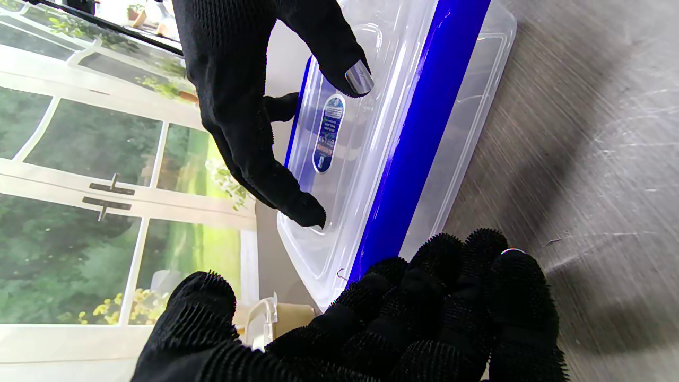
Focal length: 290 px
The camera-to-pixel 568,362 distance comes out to 11.8 cm.
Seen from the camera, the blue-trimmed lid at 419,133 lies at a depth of 13.0 cm.
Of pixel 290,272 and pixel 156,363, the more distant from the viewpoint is pixel 290,272.
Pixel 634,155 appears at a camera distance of 10.7 cm.
